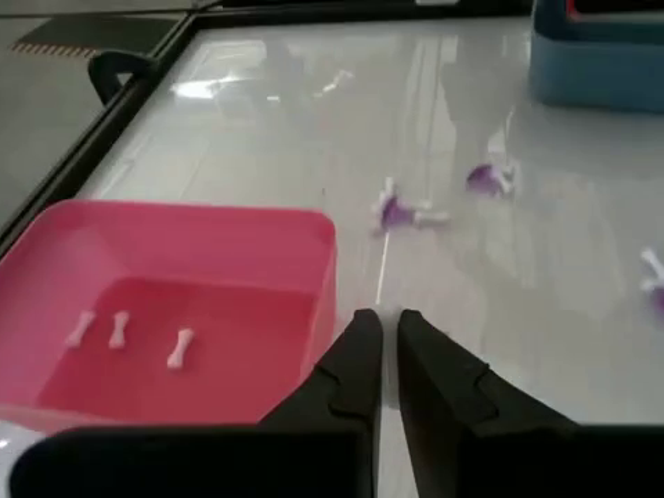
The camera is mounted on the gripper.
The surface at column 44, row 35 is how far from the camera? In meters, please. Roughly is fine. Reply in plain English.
Roughly 2.90 metres from the viewpoint.
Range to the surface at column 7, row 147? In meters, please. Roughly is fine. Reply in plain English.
Estimated at 2.11 metres.
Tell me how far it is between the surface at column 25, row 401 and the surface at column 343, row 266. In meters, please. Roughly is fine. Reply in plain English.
I'd say 0.20 metres.
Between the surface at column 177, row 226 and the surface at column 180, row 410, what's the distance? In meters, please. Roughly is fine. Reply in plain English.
It's about 0.11 metres.
